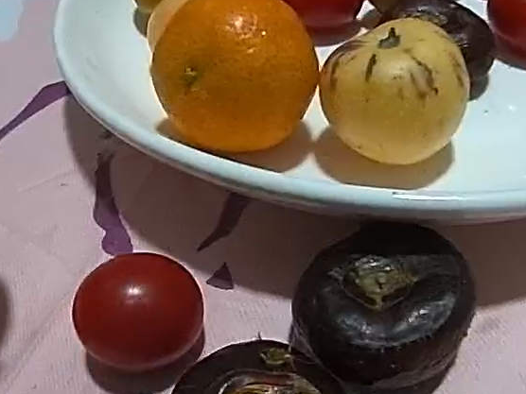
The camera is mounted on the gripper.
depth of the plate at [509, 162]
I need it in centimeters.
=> 16.2 cm
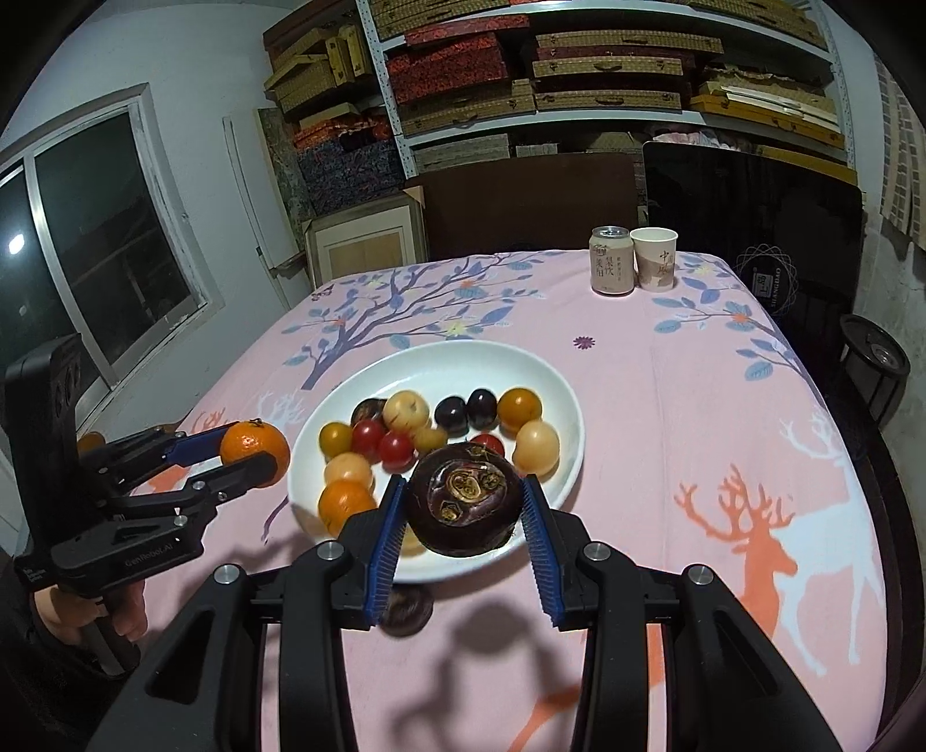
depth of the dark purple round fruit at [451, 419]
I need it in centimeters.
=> 30.8 cm
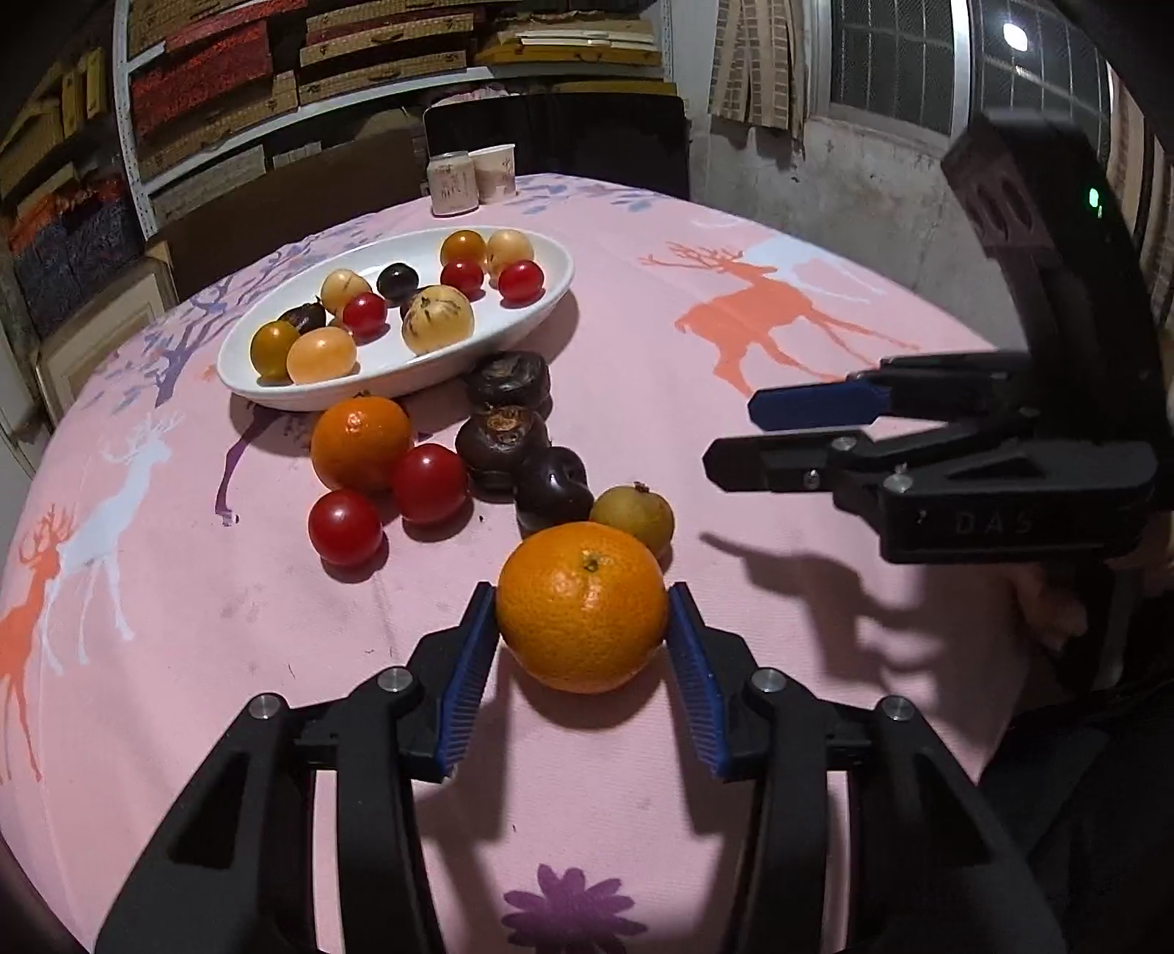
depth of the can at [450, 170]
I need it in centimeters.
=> 47.3 cm
